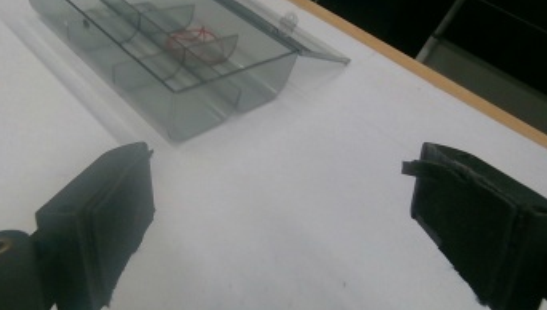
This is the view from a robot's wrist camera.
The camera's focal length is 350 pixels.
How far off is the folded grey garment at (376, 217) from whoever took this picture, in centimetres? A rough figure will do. I don't see any folded grey garment in this image.
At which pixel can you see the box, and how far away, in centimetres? (157, 48), 28 centimeters
